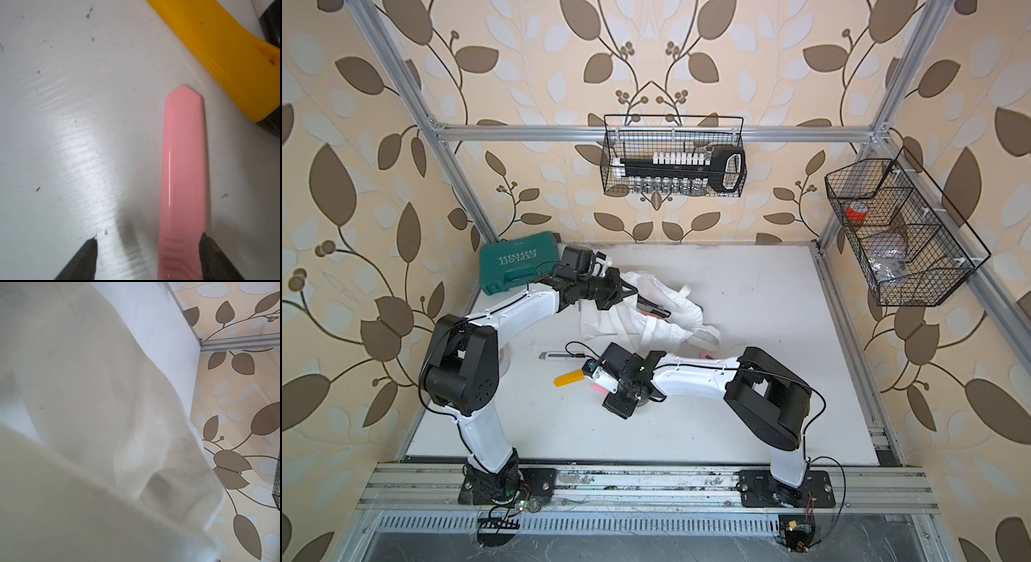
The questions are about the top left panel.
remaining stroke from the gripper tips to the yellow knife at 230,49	2.0 in
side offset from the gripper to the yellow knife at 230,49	Right by 1.9 in
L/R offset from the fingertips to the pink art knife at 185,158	Right by 1.0 in
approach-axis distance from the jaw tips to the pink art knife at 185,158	1.3 in
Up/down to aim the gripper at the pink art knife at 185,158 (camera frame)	Up
